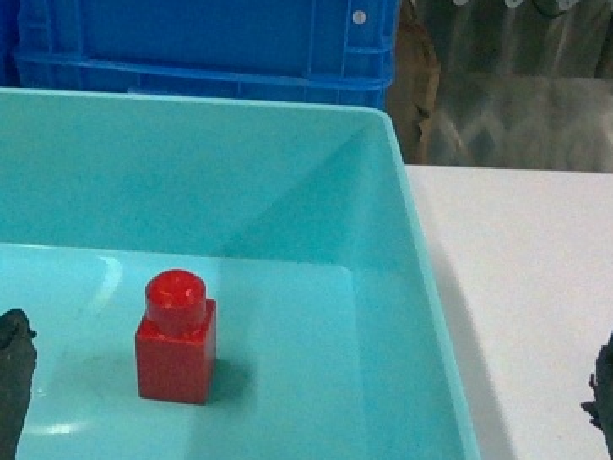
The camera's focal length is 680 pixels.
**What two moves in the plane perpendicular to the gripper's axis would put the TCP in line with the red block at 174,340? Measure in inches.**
Left: 1.8 in and down: 5.1 in.

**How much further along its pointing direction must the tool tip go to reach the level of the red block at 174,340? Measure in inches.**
Roughly 5.4 in.

